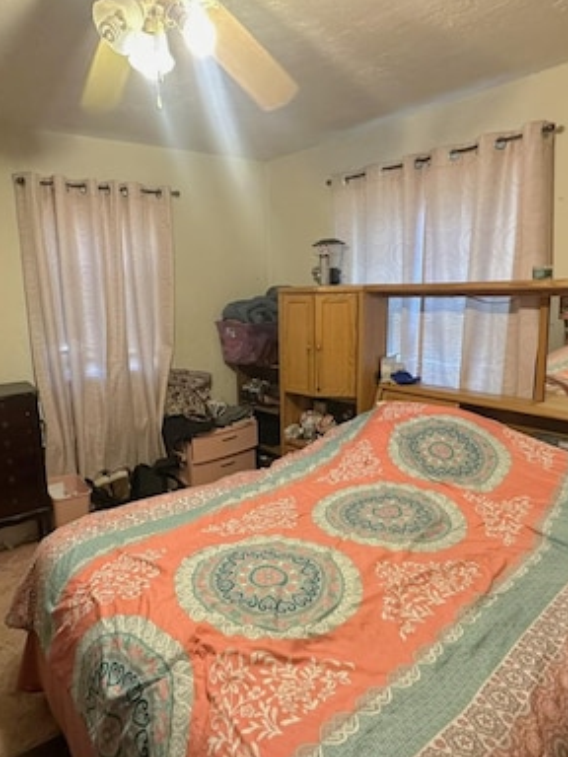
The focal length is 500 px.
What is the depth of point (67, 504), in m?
3.002
